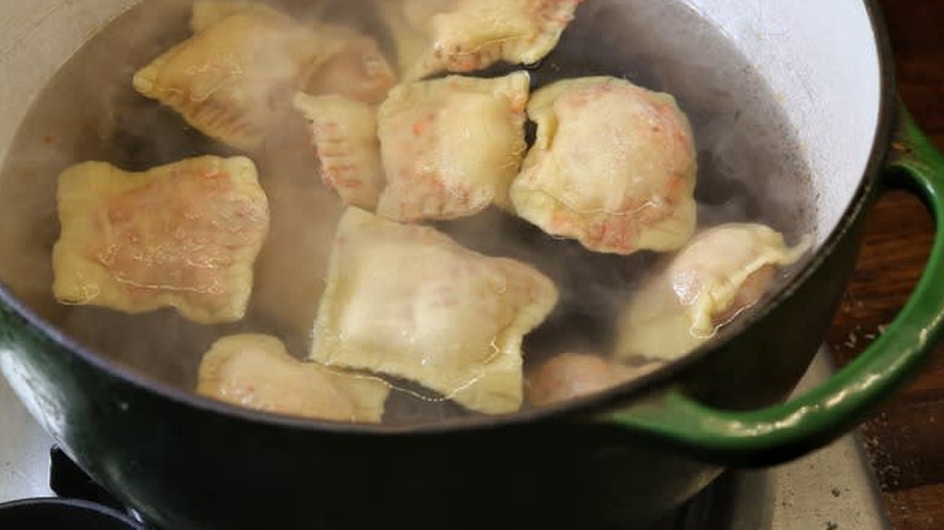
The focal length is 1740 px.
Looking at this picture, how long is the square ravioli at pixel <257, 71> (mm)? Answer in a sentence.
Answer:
The estimated length of the square ravioli at pixel <257, 71> is 77 mm.
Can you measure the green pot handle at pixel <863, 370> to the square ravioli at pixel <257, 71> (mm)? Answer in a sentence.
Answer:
The green pot handle at pixel <863, 370> and the square ravioli at pixel <257, 71> are 225 mm apart.
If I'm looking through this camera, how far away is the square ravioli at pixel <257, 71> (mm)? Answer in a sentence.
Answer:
In camera coordinates, the square ravioli at pixel <257, 71> has a depth of 535 mm.
